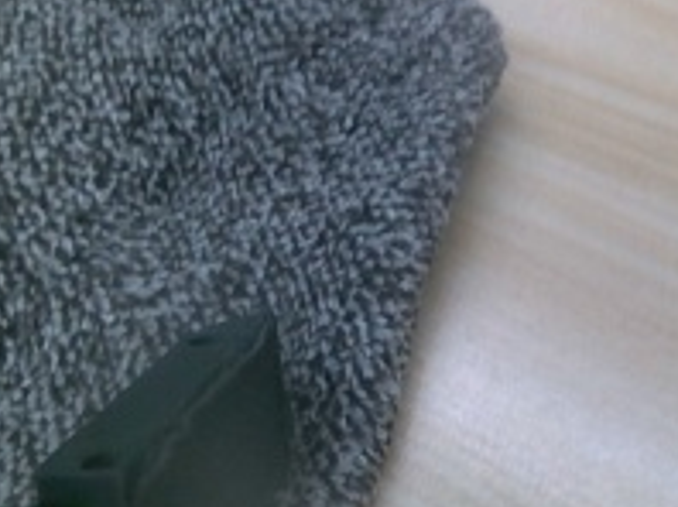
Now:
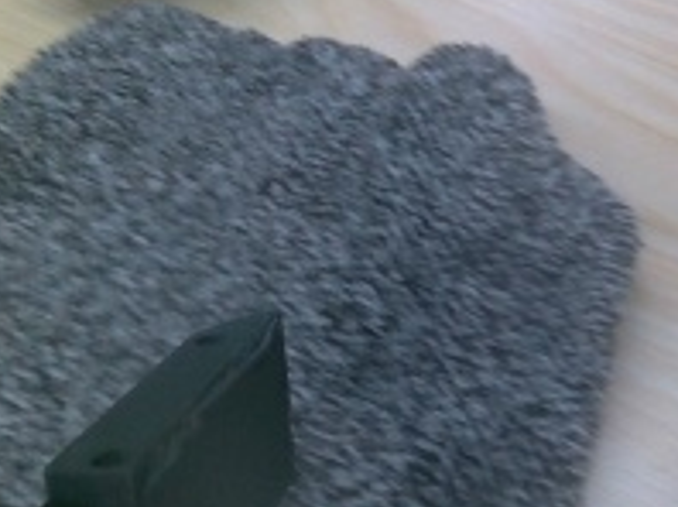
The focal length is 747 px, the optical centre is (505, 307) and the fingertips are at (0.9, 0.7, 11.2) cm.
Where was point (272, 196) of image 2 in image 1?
out of view
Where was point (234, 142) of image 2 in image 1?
out of view
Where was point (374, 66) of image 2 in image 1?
out of view
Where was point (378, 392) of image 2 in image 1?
[188, 200]
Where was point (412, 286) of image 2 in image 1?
[230, 82]
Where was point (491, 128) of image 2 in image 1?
out of view
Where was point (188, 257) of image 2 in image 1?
out of view
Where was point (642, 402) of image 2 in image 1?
[496, 224]
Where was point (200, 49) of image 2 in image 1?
out of view
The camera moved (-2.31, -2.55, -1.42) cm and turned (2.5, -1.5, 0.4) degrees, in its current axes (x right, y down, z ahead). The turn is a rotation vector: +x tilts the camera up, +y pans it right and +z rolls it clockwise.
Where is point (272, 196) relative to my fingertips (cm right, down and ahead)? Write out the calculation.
Match in image 1: out of view, so can't triangulate
Depth ~ 13.9 cm
Right of the camera = (x - centre x) * depth / focal length = (272 - 505) * 13.9 / 747 = -4.3 cm
Down from the camera = (y - centre y) * depth / focal length = (196 - 307) * 13.9 / 747 = -2.1 cm
From the fingertips = (right, down, depth) - fingertips = (-4.3, -2.1, 13.9) - (0.9, 0.7, 11.2) = (-5.2, -2.8, 2.7) cm
Would the fingertips close on that exact spot? no
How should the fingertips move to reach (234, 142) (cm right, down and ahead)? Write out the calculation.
Match in image 1: out of view, so can't triangulate
Depth ~ 15.0 cm
Right of the camera = (x - centre x) * depth / focal length = (234 - 505) * 15.0 / 747 = -5.4 cm
Down from the camera = (y - centre y) * depth / focal length = (142 - 307) * 15.0 / 747 = -3.3 cm
From the fingertips = (right, down, depth) - fingertips = (-5.4, -3.3, 15.0) - (0.9, 0.7, 11.2) = (-6.3, -4.0, 3.8) cm
Would the fingertips close on that exact spot? no
